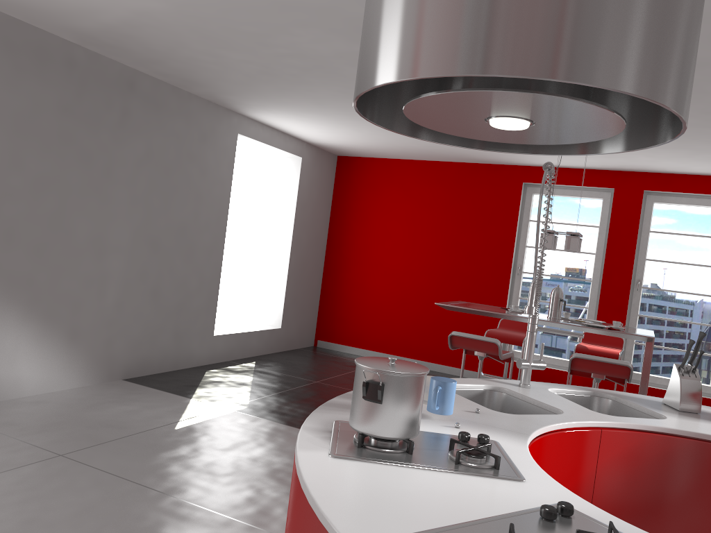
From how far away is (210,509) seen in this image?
303cm

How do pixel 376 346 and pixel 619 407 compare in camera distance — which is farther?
pixel 376 346

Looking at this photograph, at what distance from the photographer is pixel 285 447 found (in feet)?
13.4

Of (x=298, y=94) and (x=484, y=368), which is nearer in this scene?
(x=298, y=94)

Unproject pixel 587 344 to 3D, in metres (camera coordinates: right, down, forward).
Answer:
(2.23, 0.75, 5.92)

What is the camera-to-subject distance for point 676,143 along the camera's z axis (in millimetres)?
5218

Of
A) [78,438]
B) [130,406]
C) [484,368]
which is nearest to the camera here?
[78,438]

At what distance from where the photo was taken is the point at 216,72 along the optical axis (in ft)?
15.8

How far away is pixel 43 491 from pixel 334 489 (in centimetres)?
241

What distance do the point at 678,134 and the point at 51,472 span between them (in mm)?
3305

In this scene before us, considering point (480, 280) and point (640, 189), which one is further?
point (480, 280)

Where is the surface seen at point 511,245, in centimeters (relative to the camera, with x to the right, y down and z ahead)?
(184, -25, 728)

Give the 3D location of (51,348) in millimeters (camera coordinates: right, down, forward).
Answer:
(-2288, 618, 4627)

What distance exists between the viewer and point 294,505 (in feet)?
4.31

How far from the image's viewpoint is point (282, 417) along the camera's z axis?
4.78 meters

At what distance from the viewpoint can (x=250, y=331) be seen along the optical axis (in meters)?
6.98

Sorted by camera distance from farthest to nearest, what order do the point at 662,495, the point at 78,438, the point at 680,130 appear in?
the point at 78,438 → the point at 662,495 → the point at 680,130

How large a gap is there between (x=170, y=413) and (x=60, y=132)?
220 cm

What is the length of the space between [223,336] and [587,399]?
14.9 ft

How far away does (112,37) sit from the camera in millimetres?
4222

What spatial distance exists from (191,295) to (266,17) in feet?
10.6

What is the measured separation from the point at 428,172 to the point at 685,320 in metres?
3.36

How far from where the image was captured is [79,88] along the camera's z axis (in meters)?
4.57
